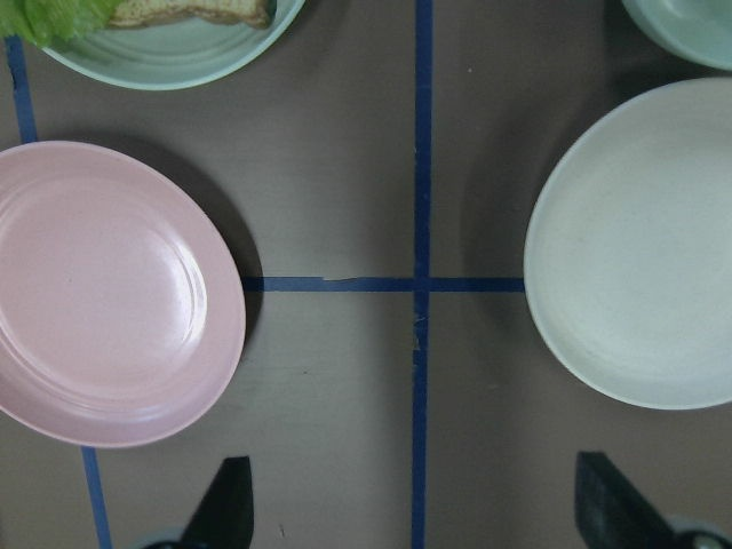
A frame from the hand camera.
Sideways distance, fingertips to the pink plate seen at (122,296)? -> Left 0.177 m.
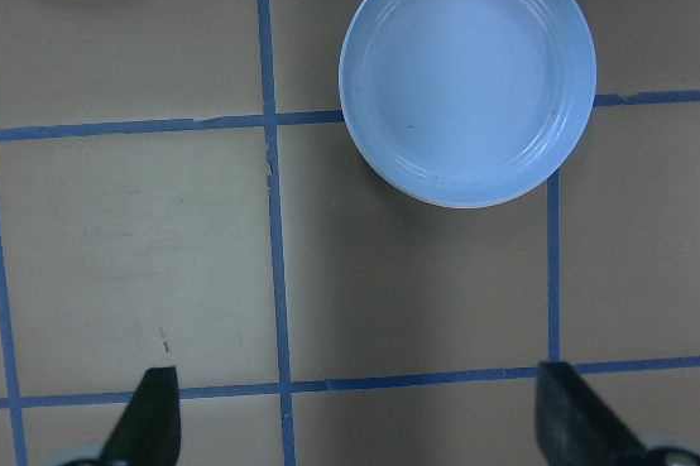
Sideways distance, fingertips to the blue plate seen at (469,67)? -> Right 0.119 m.
